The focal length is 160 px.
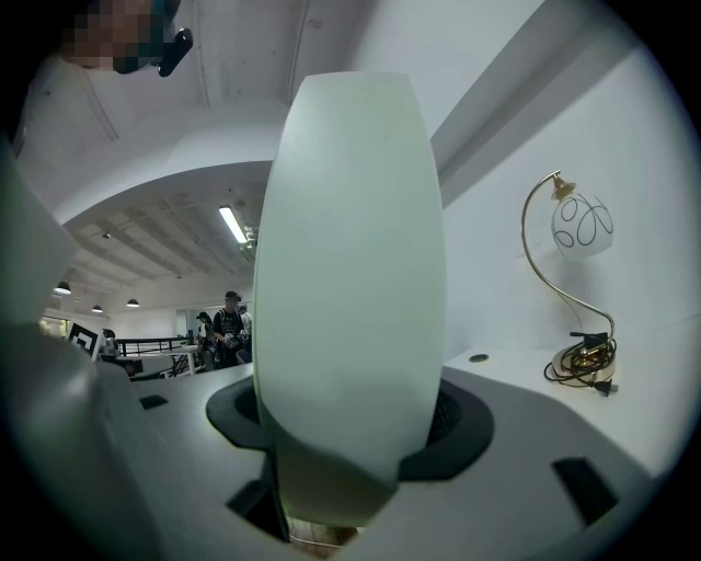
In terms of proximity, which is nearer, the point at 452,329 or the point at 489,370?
the point at 489,370

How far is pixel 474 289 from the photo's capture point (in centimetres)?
52.6

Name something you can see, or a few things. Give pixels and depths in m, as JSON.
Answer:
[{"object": "folder", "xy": [351, 253], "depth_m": 0.059}]

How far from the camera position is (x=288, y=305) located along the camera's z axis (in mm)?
58

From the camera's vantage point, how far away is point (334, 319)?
0.190 feet

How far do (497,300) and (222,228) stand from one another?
15.224 ft

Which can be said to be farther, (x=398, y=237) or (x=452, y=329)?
(x=452, y=329)

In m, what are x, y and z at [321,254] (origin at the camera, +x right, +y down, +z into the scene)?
(-0.010, -0.008, 0.059)

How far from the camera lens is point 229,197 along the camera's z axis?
95.75 inches

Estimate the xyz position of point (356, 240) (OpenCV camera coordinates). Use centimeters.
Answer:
(0.2, -1.4, 5.9)

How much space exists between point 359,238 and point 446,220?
70.3 cm

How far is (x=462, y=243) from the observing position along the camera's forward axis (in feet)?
1.803

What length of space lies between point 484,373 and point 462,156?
0.727 meters

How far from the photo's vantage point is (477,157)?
16.10 inches

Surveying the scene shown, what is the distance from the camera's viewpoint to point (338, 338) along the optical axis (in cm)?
5.8

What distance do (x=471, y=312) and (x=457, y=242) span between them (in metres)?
0.277

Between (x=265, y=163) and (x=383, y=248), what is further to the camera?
(x=265, y=163)

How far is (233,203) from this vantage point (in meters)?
2.181
